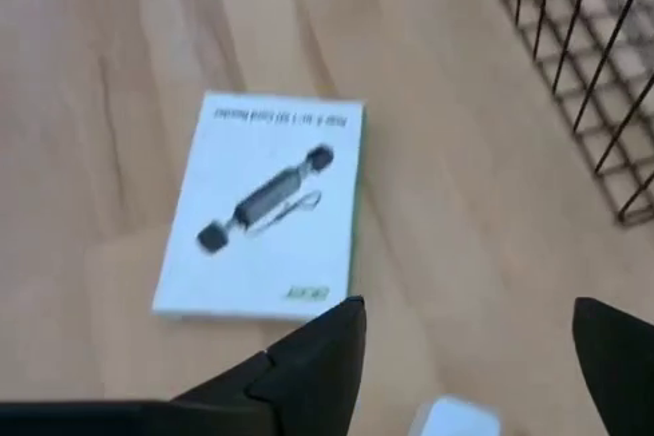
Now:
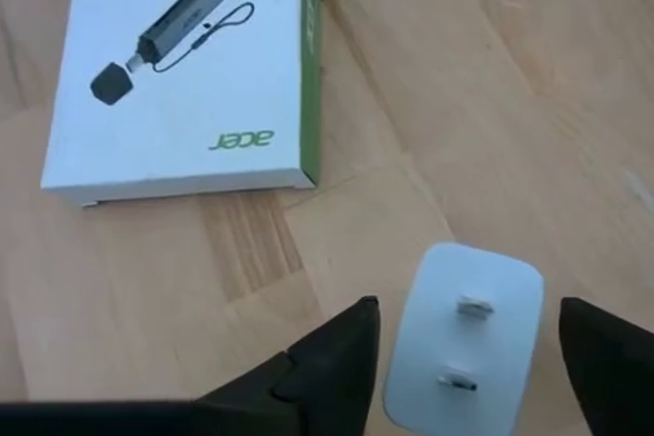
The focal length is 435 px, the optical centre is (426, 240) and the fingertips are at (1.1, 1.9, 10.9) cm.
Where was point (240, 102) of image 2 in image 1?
[306, 264]
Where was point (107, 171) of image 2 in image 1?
[205, 303]
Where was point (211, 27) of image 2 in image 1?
[290, 206]
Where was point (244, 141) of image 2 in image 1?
[307, 293]
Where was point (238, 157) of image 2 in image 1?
[303, 304]
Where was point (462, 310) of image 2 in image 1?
out of view
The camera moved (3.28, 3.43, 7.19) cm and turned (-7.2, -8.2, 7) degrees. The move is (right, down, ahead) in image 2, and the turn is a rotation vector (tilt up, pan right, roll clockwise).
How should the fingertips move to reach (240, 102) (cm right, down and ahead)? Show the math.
In image 1: (306, 264)
Lens distortion: small
Corrected for the turn = (306, 264) rotated by (7.2, 8.2, -7) degrees = (371, 220)
Disparity in x = 371 − 240 = 131 px
Pixels from centre = 371 − 426 = -55 px
Depth = (focal length × move right − pixels from centre × move ahead) / disparity = (435 × 3.28 − (-55) × 7.19) / 131 = (1426.8 − (-395.45)) / 131 = 1822.25 / 131 = 13.9 cm
Right of the camera = (x − centre x) × depth / focal length = (240 − 426) × 13.9 / 435 = -5.9 cm
Down from the camera = (y − centre y) × depth / focal length = (102 − 240) × 13.9 / 435 = -4.4 cm
From the fingertips = (right, down, depth) − fingertips = (-5.9, -4.4, 13.9) − (1.1, 1.9, 10.9) = (-7.0, -6.3, 3.0) cm
Would closing now pinch that exact spot? no
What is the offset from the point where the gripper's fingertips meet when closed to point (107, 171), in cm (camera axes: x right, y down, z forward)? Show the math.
In image 1: (205, 303)
Lens distortion: small
Corrected for the turn = (205, 303) rotated by (7.2, 8.2, -7) degrees = (286, 267)
Disparity in x = 286 − 107 = 179 px
Pixels from centre = 286 − 426 = -140 px
Depth = (focal length × move right − pixels from centre × move ahead) / disparity = (435 × 3.28 − (-140) × 7.19) / 179 = (1426.8 − (-1006.6)) / 179 = 2433.4 / 179 = 13.6 cm
Right of the camera = (x − centre x) × depth / focal length = (107 − 426) × 13.6 / 435 = -10.0 cm
Down from the camera = (y − centre y) × depth / focal length = (171 − 240) × 13.6 / 435 = -2.2 cm
From the fingertips = (right, down, depth) − fingertips = (-10.0, -2.2, 13.6) − (1.1, 1.9, 10.9) = (-11.1, -4.1, 2.7) cm
Would closing now pinch that exact spot? no
